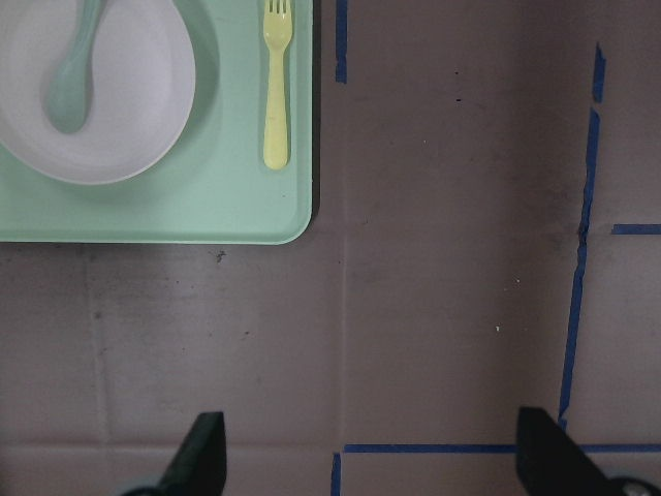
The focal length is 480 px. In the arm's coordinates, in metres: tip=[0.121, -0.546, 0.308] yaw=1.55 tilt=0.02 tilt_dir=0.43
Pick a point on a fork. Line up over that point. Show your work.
Fork: pixel (274, 107)
Going straight down, the gripper lands at: (344, 269)
Error right in the picture ≈ -0.060 m
Error up in the picture ≈ 0.152 m
Picture right, in the arm's axes = (cos(yaw), sin(yaw)) = (cos(1.55), sin(1.55)) = (0.021, 1.000)
Picture up, in the arm's axes = (-sin(yaw), cos(yaw)) = (-1.000, 0.021)
Move = error right × picture right + error up × picture up = -0.060 × (0.021, 1.000) + 0.152 × (-1.000, 0.021) = (-0.153, -0.057) m
New position = tip + move = (0.121, -0.546) + (-0.153, -0.057) = (-0.032, -0.603) m
Length of the move = √((-0.153)² + (-0.057)²) = 0.163 m
Lined up already (within 0.02 m)? 0.163 ≥ 0.02, so no
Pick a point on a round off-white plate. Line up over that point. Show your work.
Round off-white plate: pixel (143, 61)
Going straight down, the gripper lands at: (344, 269)
Error right in the picture ≈ -0.175 m
Error up in the picture ≈ 0.196 m
Picture right, in the arm's axes = (cos(yaw), sin(yaw)) = (cos(1.55), sin(1.55)) = (0.021, 1.000)
Picture up, in the arm's axes = (-sin(yaw), cos(yaw)) = (-1.000, 0.021)
Move = error right × picture right + error up × picture up = -0.175 × (0.021, 1.000) + 0.196 × (-1.000, 0.021) = (-0.200, -0.171) m
New position = tip + move = (0.121, -0.546) + (-0.200, -0.171) = (-0.079, -0.717) m
Length of the move = √((-0.200)² + (-0.171)²) = 0.263 m
Lined up already (within 0.02 m)? 0.263 ≥ 0.02, so no
